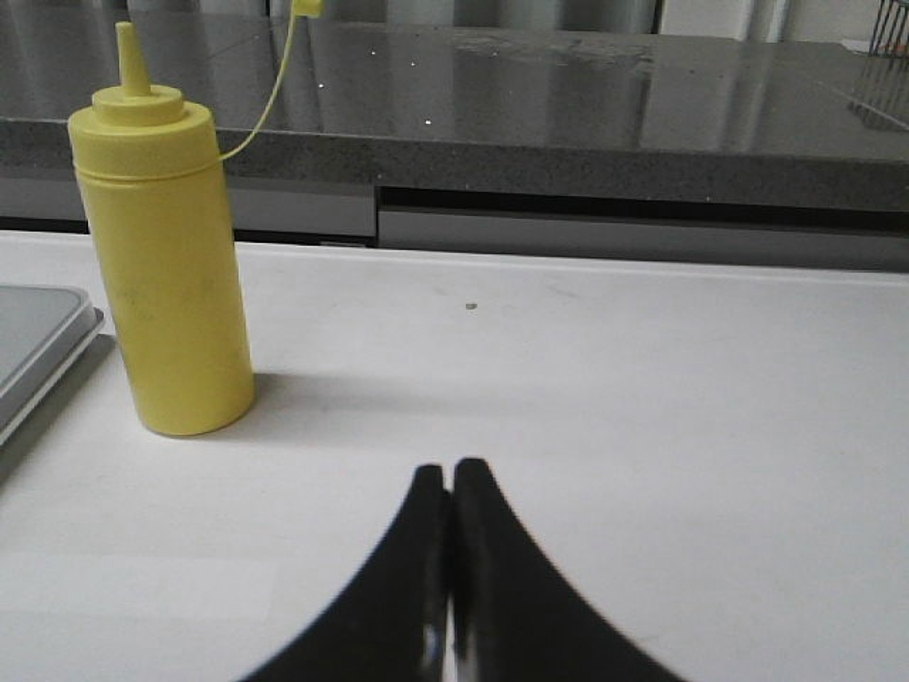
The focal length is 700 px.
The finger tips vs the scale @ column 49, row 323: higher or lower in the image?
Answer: lower
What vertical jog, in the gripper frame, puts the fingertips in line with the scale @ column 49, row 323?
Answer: down 2.7 in
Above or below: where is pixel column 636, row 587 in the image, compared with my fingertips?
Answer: below
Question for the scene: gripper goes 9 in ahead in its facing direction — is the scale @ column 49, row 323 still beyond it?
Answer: yep
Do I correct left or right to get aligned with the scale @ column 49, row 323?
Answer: left
